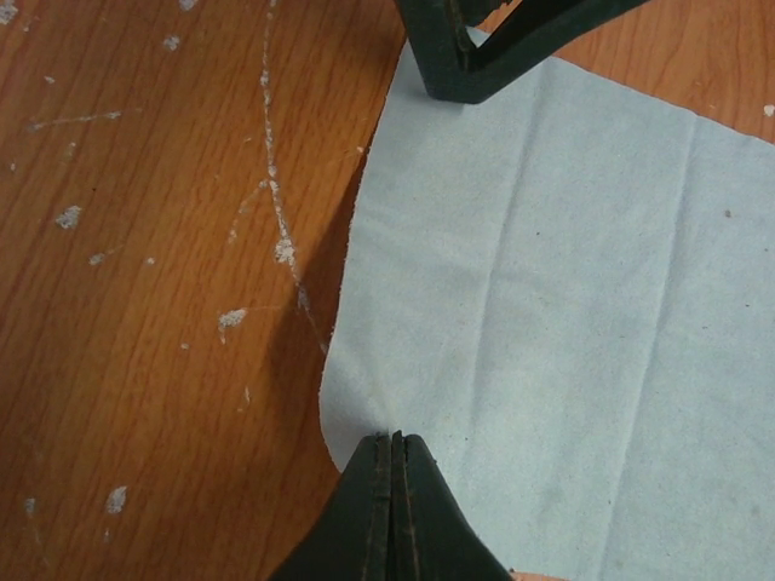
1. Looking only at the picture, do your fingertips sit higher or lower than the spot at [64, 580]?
Higher.
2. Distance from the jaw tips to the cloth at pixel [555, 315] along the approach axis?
About 1.6 in.
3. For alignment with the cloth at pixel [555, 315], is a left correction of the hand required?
No.
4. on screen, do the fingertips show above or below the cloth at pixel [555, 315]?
Below.
